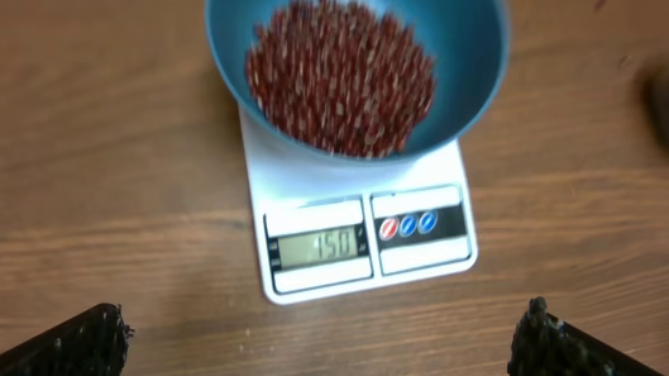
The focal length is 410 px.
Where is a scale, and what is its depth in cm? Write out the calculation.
Location: (366, 225)
Edge pixels: (253, 209), (466, 181)
Size in pixels = sqrt((466 - 253)**2 + (209 - 181)**2) = 215 px
Real size ~ 15.4 cm
Distance = focal length * real size / size in pixels = 410 * 15.4 / 215 = 29.4 cm
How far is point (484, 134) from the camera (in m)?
0.335
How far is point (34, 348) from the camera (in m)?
0.070
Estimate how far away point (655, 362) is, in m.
0.312
